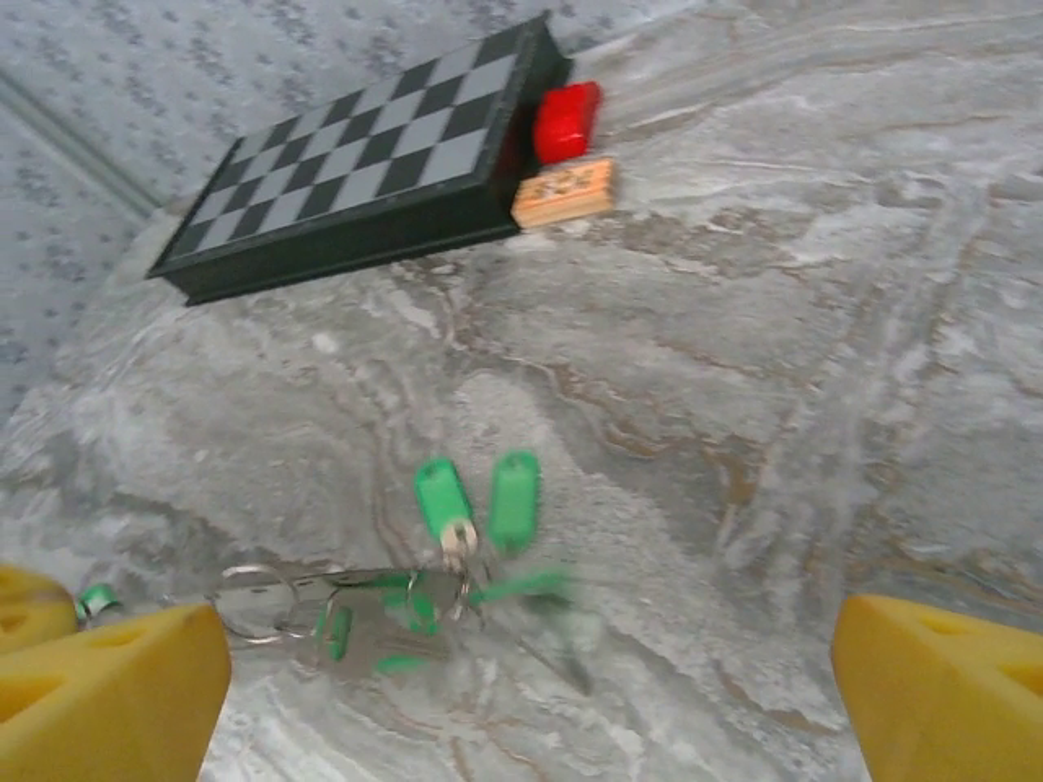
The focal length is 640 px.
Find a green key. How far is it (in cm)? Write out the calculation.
Pixel: (515, 473)
Edges: (509, 555), (518, 451)
Apparent size = √((518 − 509)² + (555 − 451)²) = 104 px
Physical size ≈ 4.9 cm
Distance = focal length × physical size ÷ apparent size = 640 × 4.9 ÷ 104 = 30.2 cm
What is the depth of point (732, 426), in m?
0.256
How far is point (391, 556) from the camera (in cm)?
30.4
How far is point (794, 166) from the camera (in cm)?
31.4
